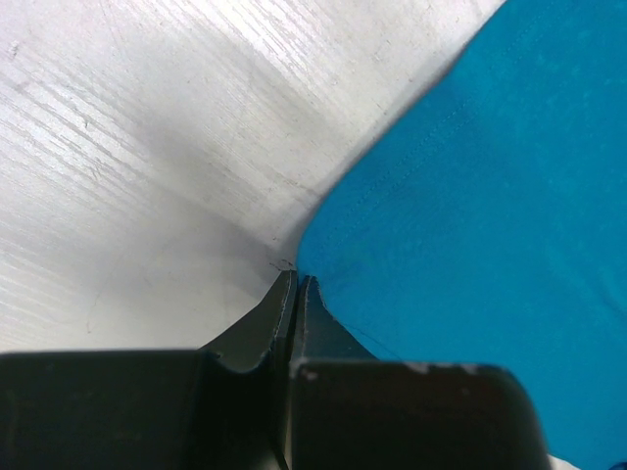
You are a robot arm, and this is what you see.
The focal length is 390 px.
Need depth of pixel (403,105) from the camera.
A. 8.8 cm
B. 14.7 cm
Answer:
B.
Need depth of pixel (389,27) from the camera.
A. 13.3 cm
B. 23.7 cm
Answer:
A.
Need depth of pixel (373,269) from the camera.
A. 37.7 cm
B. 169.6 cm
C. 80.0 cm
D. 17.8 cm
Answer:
D.
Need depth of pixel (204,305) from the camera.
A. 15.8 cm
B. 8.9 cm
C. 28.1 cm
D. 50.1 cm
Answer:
A.
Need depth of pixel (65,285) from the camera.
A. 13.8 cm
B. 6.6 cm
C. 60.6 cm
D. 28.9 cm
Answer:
A.
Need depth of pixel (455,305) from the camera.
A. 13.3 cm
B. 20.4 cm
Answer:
B.
